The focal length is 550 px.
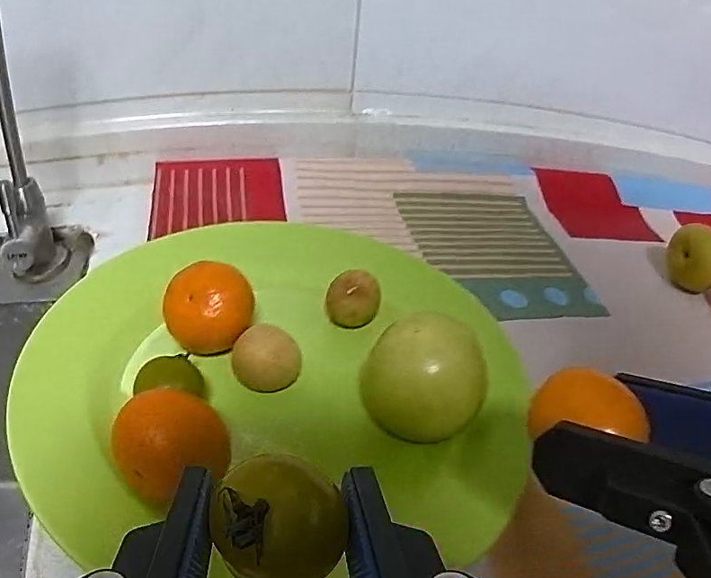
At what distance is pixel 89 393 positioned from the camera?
0.677ft

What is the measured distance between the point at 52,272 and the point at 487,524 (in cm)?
28.9

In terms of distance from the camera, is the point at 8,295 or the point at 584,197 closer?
the point at 8,295

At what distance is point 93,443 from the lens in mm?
185

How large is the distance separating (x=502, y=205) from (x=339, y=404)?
238mm

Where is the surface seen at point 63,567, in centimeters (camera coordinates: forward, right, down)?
(15.8, -10.2, 9.8)

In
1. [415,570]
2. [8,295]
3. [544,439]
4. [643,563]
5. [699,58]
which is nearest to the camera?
[415,570]

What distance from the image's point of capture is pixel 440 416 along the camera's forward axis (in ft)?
0.67

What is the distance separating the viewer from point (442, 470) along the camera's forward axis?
204 mm

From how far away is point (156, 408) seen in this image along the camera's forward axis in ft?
0.55

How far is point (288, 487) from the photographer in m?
0.10

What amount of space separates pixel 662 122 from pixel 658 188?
0.07m

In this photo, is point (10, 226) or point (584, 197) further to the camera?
point (584, 197)

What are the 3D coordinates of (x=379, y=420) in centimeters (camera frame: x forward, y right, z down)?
(21.2, 1.0, 5.1)

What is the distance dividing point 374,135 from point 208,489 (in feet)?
1.13

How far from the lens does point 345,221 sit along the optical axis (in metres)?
0.36

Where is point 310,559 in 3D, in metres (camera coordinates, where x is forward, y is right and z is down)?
(0.099, -0.008, 0.053)

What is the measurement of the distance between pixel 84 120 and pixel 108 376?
23.2 centimetres

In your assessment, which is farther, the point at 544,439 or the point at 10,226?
the point at 10,226

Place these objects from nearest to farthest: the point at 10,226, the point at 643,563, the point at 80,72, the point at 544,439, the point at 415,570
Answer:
the point at 415,570 → the point at 544,439 → the point at 643,563 → the point at 10,226 → the point at 80,72

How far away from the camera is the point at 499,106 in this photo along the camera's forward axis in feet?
1.42

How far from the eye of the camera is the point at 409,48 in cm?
38.7
